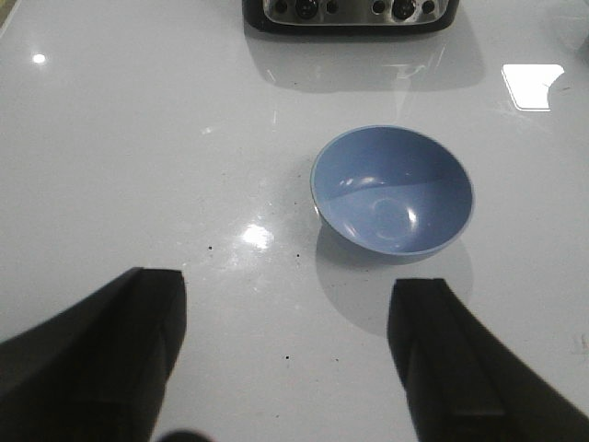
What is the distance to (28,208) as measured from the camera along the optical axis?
0.42 m

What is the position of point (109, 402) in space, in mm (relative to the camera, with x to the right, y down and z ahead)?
(-30, 33, 74)

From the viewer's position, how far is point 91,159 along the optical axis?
457mm

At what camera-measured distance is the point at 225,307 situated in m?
0.37

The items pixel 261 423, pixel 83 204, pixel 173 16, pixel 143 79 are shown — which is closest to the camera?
pixel 261 423

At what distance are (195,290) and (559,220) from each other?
1.106 feet

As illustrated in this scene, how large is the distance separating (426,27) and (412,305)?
53.1 cm

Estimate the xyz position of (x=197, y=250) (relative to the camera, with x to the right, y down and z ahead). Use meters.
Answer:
(-0.087, 0.045, 0.399)

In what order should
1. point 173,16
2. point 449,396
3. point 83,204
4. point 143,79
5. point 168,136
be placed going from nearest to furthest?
point 449,396 < point 83,204 < point 168,136 < point 143,79 < point 173,16

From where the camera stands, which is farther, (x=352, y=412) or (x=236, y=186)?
(x=236, y=186)

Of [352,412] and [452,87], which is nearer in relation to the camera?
[352,412]

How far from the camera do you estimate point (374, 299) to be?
37.7cm

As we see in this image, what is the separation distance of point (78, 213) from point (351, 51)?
0.36 m

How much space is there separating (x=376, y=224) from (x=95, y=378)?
35.4cm

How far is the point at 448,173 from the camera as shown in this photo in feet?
1.31

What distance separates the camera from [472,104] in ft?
1.68

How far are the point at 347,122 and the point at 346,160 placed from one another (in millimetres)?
88

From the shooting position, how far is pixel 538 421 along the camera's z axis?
0.224 ft

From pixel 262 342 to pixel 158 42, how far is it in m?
0.40

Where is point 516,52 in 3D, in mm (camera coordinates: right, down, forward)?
(276, -184, 567)

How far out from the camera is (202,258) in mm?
395

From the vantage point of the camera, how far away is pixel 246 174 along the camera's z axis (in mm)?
450

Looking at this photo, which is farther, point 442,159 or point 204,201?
point 204,201
